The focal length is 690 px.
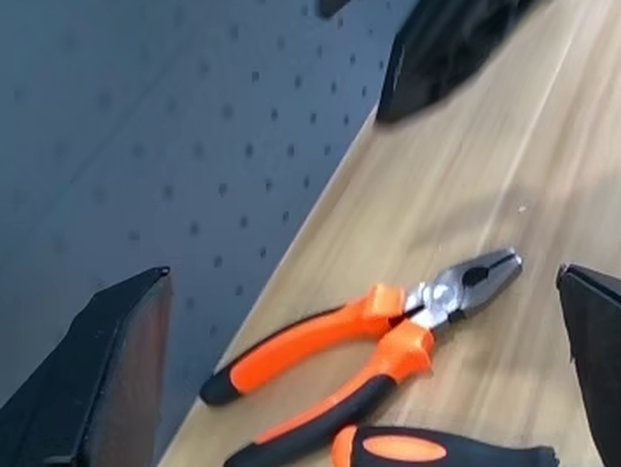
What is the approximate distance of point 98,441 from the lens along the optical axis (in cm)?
8.5

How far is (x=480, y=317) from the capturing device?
0.317 m

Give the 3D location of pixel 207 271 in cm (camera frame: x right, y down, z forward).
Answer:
(-4.6, 1.8, 31.2)

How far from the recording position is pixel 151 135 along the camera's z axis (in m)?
0.277

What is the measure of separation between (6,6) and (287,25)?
129mm

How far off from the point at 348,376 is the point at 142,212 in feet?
0.382

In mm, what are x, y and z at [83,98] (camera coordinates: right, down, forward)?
(-80, -47, 252)

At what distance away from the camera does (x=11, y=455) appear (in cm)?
7.9

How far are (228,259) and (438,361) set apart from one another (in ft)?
0.349

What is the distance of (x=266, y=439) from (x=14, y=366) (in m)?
0.101

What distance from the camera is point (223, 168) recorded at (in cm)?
30.7

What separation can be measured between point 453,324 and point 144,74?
0.566ft

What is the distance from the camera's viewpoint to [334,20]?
0.342 m

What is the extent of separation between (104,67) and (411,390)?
0.597 ft

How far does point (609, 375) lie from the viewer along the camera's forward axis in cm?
10.8

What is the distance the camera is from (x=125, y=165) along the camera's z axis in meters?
0.270

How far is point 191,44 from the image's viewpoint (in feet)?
0.925

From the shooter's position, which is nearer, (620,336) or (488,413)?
(620,336)

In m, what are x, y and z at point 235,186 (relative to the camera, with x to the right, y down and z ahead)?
(-0.033, -0.021, 0.315)
